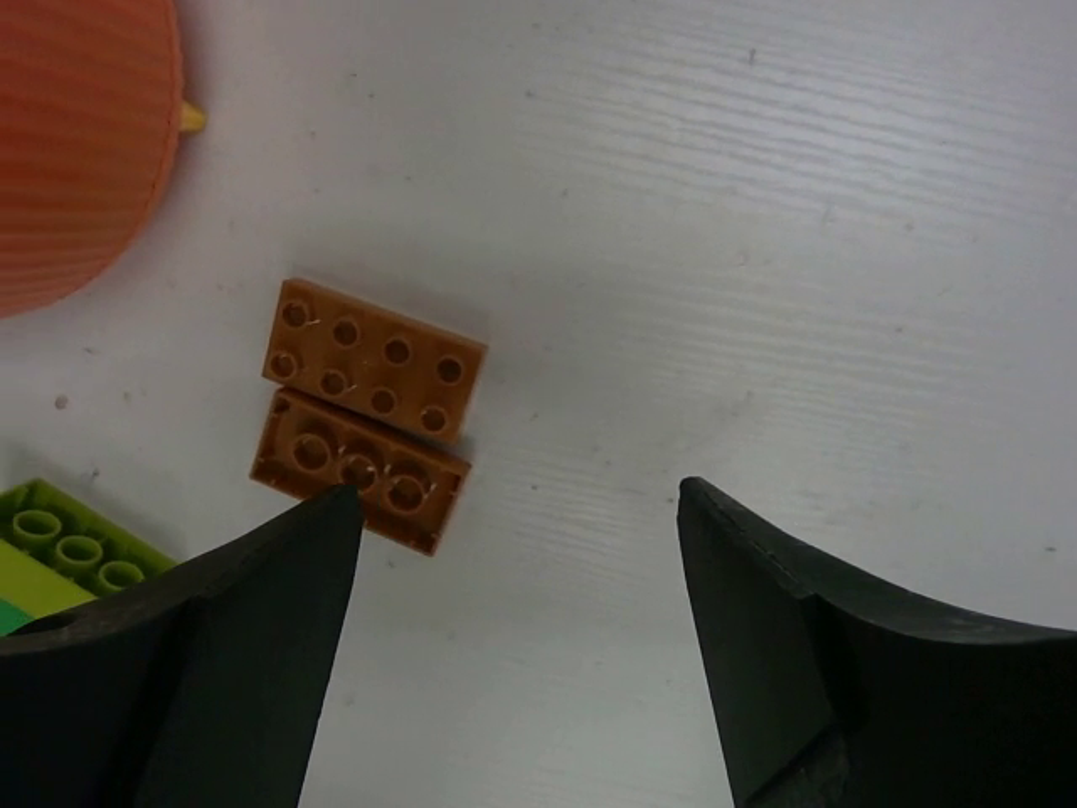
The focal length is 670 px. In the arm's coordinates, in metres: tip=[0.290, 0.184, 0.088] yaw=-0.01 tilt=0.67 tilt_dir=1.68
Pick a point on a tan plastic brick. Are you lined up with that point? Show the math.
Tan plastic brick: at (401, 371)
Spot straight below the gripper: (544, 429)
Offset right in the picture ≈ -0.042 m
Offset up in the picture ≈ 0.021 m
Picture right, in the arm's axes = (cos(yaw), sin(yaw)) = (cos(-0.01), sin(-0.01)) = (1.000, -0.010)
Picture up, in the arm's axes = (-sin(yaw), cos(yaw)) = (0.010, 1.000)
Move = offset right * picture right + offset up * picture up = -0.042 * (1.000, -0.010) + 0.021 * (0.010, 1.000) = (-0.042, 0.021) m
Goal = tip + move = (0.290, 0.184) + (-0.042, 0.021) = (0.248, 0.205) m
Length of the move = sqrt((-0.042)^2 + 0.021^2) = 0.047 m
Lined up (within 0.02 m)? 0.047 >= 0.02, so no
